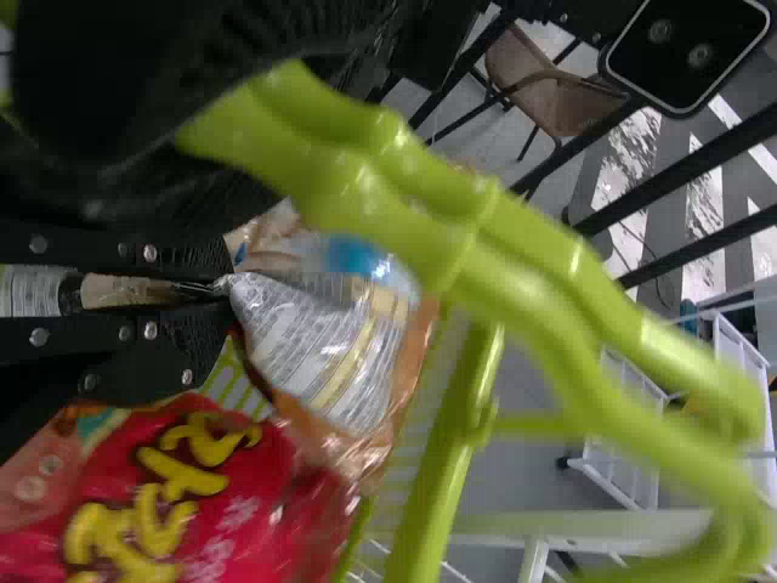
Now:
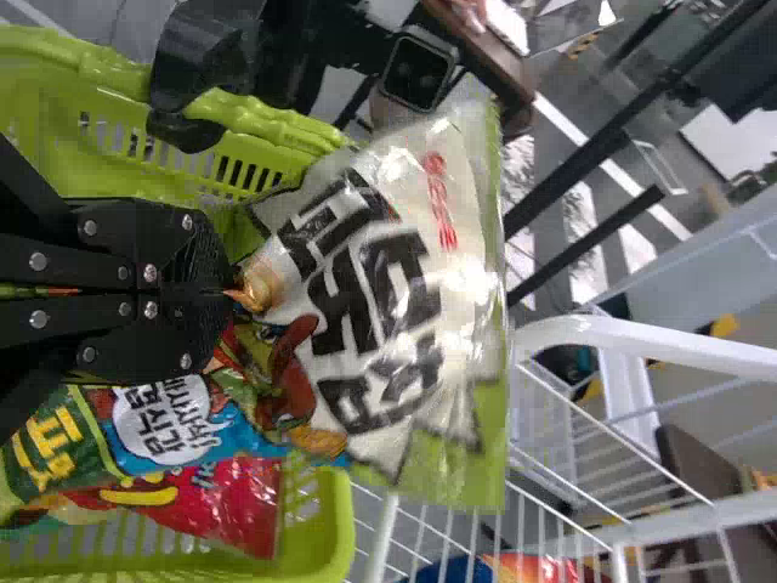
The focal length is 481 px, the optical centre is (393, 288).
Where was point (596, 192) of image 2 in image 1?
[727, 174]
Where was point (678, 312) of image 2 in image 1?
out of view
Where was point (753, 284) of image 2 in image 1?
out of view
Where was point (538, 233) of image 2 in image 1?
[652, 213]
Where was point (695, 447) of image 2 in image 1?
out of view
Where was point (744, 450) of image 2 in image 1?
out of view
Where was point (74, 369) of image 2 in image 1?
on the gripper
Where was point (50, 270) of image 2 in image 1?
on the gripper
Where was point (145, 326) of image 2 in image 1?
on the gripper
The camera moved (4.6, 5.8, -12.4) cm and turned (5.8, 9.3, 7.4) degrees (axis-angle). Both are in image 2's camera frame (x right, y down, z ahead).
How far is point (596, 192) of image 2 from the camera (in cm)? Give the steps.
In image 1: (727, 174)
Lens distortion: small
With the camera's turn undone = (727, 174) rotated by (-5.8, -9.3, -7.4) degrees = (605, 199)
Shift in x = 605 - 596 = 9 px, too small to triangulate
Estimated depth ≈ 427.7 cm
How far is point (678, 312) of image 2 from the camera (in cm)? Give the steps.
In image 1: out of view, so can't triangulate
Estimated depth ≈ 188.3 cm
